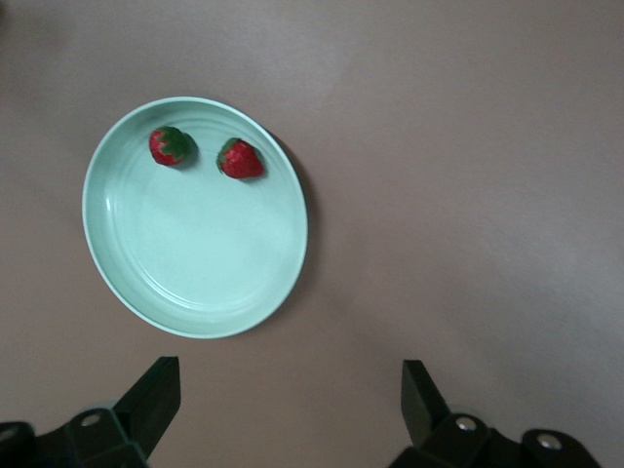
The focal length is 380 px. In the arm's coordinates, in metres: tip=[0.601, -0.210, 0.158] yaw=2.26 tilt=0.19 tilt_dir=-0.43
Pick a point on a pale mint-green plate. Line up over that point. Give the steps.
Pale mint-green plate: at (194, 253)
Going straight down, the gripper lands at: (335, 279)
Error right in the image: about -0.126 m
Error up in the image: about 0.021 m
Image right, in the arm's axes = (cos(yaw), sin(yaw)) = (cos(2.26), sin(2.26)) = (-0.636, 0.772)
Image up, in the arm's axes = (-sin(yaw), cos(yaw)) = (-0.772, -0.636)
Move = error right * image right + error up * image up = -0.126 * (-0.636, 0.772) + 0.021 * (-0.772, -0.636) = (0.064, -0.111) m
New position = tip + move = (0.601, -0.210) + (0.064, -0.111) = (0.665, -0.321) m
Distance to move = sqrt(0.064^2 + (-0.111)^2) = 0.128 m
Lined up before moving (within 0.02 m)? 0.128 >= 0.02, so no
